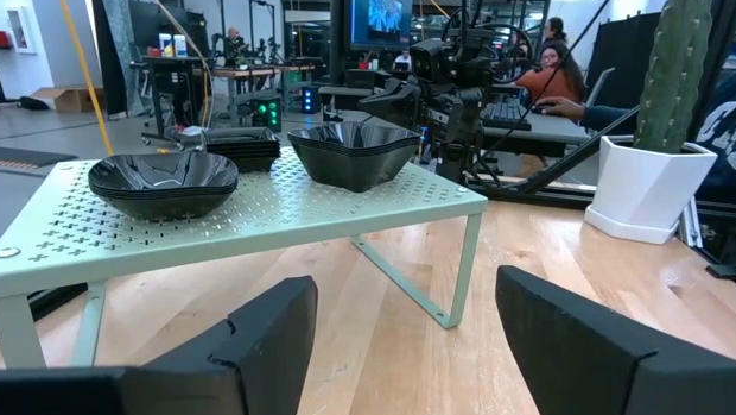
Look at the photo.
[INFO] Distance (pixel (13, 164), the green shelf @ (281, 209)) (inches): 169
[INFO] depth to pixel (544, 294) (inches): 3
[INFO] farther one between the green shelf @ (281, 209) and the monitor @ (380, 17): monitor
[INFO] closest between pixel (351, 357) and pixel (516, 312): pixel (516, 312)
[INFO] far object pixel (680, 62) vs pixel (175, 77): pixel (175, 77)
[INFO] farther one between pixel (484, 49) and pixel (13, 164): pixel (13, 164)
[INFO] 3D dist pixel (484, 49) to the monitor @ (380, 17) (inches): 33
